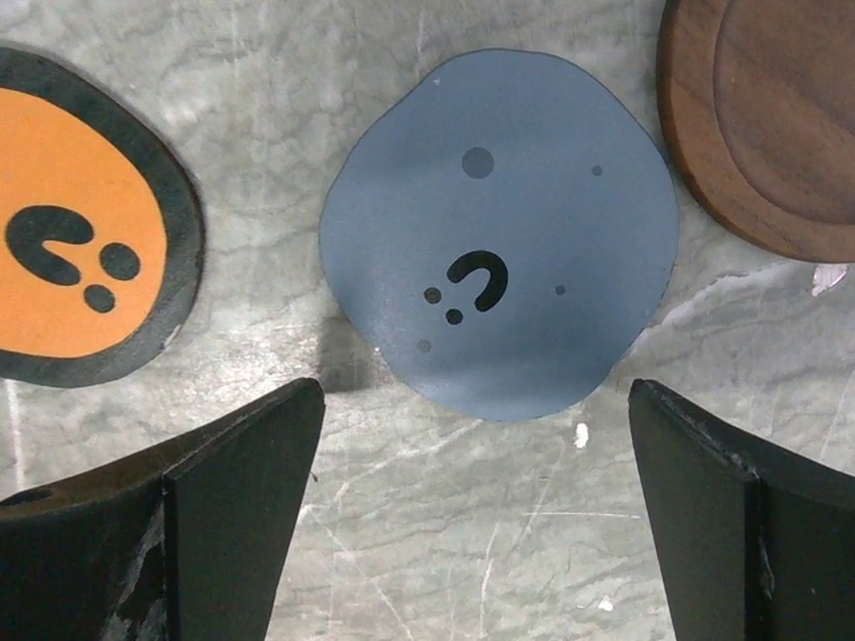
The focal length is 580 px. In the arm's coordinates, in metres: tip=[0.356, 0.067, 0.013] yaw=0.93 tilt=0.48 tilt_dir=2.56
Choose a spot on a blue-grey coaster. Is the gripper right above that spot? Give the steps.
Blue-grey coaster: at (500, 221)
Spot straight below the gripper: (475, 382)
Gap right in the image ≈ 0.006 m
Gap up in the image ≈ 0.043 m
Image right, in the arm's axes = (cos(yaw), sin(yaw)) = (cos(0.93), sin(0.93)) = (0.598, 0.802)
Image up, in the arm's axes = (-sin(yaw), cos(yaw)) = (-0.802, 0.598)
Move = gap right × image right + gap up × image up = 0.006 × (0.598, 0.802) + 0.043 × (-0.802, 0.598) = (-0.031, 0.031) m
Goal = tip + move = (0.356, 0.067) + (-0.031, 0.031) = (0.325, 0.098) m
Length of the move = √((-0.031)² + 0.031²) = 0.044 m
Lined up (within 0.02 m)? 0.044 ≥ 0.02, so no
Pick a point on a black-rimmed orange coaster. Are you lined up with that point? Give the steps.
Black-rimmed orange coaster: at (63, 217)
Spot straight below the gripper: (475, 382)
Gap right in the image ≈ -0.096 m
Gap up in the image ≈ 0.045 m
Image right, in the arm's axes = (cos(yaw), sin(yaw)) = (cos(0.93), sin(0.93)) = (0.598, 0.802)
Image up, in the arm's axes = (-sin(yaw), cos(yaw)) = (-0.802, 0.598)
Move = gap right × image right + gap up × image up = -0.096 × (0.598, 0.802) + 0.045 × (-0.802, 0.598) = (-0.093, -0.050) m
Goal = tip + move = (0.356, 0.067) + (-0.093, -0.050) = (0.263, 0.017) m
Length of the move = √((-0.093)² + (-0.050)²) = 0.106 m
Lined up (within 0.02 m)? 0.106 ≥ 0.02, so no
